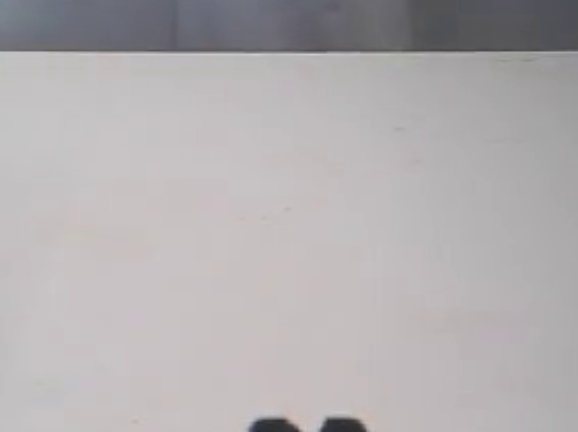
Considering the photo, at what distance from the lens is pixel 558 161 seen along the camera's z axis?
54.8 centimetres

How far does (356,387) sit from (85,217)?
0.18 metres

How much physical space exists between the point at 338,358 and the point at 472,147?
0.20m

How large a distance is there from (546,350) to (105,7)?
518mm

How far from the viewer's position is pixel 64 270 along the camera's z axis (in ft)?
1.53

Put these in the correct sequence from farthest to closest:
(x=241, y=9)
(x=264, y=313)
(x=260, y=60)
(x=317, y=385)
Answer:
(x=241, y=9) > (x=260, y=60) > (x=264, y=313) > (x=317, y=385)

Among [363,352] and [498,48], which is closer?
[363,352]

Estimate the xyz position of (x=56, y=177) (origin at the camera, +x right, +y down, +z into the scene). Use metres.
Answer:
(-0.124, -0.020, 0.542)

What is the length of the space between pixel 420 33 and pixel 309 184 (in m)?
0.34

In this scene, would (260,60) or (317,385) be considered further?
(260,60)

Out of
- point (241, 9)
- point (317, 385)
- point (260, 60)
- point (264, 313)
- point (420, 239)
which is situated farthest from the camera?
point (241, 9)

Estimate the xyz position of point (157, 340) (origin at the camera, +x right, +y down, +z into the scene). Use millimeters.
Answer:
(-55, 52, 423)

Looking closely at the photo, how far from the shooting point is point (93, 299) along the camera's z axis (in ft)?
1.47

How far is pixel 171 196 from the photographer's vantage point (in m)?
0.52

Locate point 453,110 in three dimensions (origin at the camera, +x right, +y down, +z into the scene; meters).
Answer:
(0.097, -0.062, 0.603)

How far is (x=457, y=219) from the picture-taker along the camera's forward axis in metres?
0.50

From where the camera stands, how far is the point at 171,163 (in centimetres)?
55.3

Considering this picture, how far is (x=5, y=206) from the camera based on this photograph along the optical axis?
518 mm

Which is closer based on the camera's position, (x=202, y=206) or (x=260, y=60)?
(x=202, y=206)

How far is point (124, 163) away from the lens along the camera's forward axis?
554 millimetres

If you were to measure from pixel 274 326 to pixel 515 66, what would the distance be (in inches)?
11.99

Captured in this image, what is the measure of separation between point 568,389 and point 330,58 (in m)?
0.34

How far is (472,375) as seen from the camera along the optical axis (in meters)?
0.40
